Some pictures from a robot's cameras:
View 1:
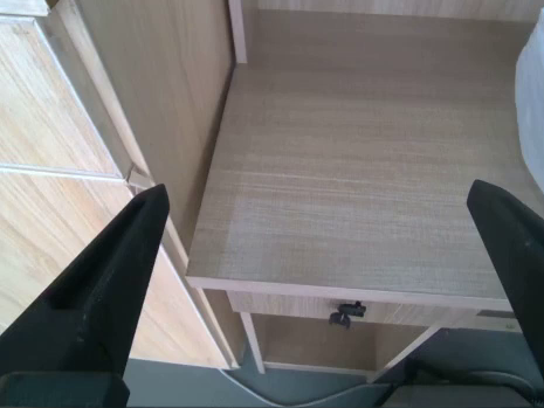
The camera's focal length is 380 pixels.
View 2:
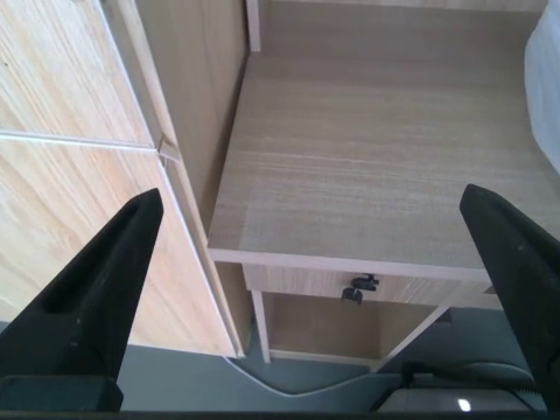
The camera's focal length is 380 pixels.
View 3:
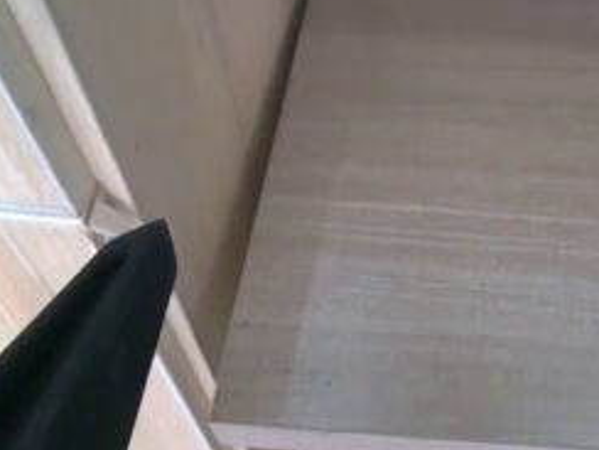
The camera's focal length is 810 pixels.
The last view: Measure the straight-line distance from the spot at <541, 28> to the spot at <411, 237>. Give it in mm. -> Just about 187 mm.
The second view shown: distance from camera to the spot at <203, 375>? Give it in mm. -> Maybe 989 mm.
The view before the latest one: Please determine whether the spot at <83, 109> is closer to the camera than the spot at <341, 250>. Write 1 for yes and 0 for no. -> 1
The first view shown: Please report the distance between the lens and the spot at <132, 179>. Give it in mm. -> About 315 mm.
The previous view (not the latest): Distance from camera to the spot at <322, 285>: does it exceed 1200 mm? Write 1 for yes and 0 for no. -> 0
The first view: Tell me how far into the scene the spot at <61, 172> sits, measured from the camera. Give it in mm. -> 310 mm, roughly.
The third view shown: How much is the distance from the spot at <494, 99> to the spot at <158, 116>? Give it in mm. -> I'd say 221 mm.
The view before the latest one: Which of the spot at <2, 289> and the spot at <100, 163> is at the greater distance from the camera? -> The spot at <2, 289> is deeper.
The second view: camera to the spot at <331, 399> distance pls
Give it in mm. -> Around 971 mm.
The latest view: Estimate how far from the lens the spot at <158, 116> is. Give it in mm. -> Somewhere near 351 mm.
